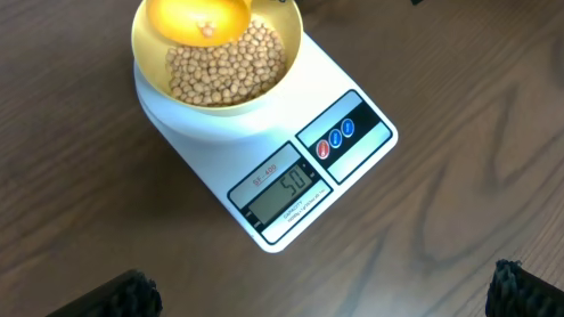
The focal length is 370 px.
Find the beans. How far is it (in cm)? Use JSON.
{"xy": [228, 68], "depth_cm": 28.4}
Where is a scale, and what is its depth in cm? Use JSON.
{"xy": [333, 74], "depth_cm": 32.7}
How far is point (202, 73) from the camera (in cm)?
28.1
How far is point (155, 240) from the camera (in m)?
0.297
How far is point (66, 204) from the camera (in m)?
0.299
